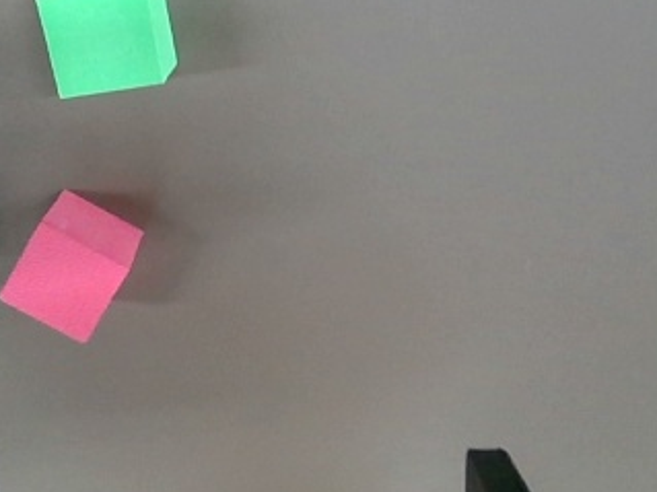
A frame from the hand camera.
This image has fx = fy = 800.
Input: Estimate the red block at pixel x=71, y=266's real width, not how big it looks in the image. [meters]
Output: 0.061 m
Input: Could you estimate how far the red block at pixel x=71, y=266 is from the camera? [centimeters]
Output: 47.9 cm
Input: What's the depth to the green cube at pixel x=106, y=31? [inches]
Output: 17.3 in
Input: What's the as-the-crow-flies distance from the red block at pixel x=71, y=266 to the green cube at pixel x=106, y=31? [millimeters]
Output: 143 mm
